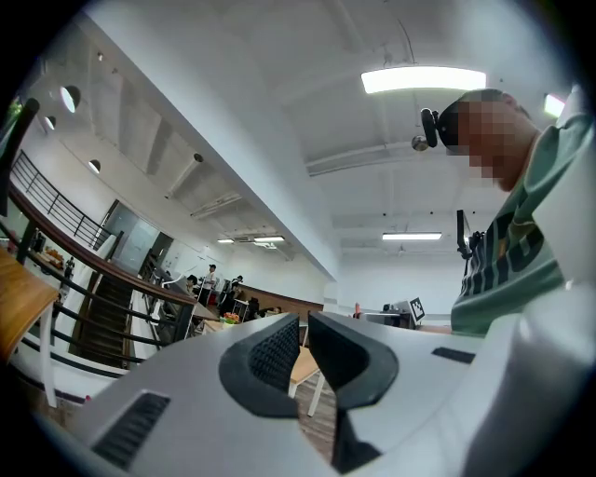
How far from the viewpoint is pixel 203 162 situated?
9.628 ft

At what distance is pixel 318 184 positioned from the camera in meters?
2.795

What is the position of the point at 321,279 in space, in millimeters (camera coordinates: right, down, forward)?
(692, 1286, 4500)

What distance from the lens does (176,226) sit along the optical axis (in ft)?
16.372

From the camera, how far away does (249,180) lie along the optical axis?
134.2 cm

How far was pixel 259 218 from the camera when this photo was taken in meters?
4.442

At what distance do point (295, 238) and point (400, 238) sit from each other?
2.159 metres

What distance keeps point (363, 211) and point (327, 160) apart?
1.521m

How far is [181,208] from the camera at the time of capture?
5.081 meters

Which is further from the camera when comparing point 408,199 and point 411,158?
point 408,199

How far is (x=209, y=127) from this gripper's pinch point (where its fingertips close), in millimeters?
1561

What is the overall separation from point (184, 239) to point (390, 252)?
795.7 centimetres

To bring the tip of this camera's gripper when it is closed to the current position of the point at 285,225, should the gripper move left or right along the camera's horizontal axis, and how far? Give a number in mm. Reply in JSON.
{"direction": "left", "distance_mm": 214}

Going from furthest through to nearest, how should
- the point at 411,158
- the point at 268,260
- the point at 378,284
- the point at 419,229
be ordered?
the point at 268,260
the point at 378,284
the point at 419,229
the point at 411,158

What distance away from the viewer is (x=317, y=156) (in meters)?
2.319

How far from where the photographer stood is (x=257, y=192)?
144.0 centimetres

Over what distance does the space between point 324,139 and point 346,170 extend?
0.642m

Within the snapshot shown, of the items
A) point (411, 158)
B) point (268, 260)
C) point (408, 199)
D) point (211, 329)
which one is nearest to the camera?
point (211, 329)

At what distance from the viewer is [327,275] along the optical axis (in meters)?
3.629

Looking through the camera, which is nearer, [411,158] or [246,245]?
[411,158]

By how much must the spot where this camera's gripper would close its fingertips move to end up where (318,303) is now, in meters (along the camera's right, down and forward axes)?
(0.567, 1.914, 4.087)

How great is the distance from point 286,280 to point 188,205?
17.049 feet

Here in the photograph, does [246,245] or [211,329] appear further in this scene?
[246,245]

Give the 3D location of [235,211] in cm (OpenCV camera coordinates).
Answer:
(-222.7, -98.8, 447.0)

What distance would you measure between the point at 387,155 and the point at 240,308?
257.44 inches

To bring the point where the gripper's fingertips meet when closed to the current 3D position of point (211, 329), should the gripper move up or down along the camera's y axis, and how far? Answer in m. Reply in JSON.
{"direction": "down", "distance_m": 0.829}

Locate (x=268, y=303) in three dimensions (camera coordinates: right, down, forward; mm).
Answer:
(-1220, 2378, 5028)
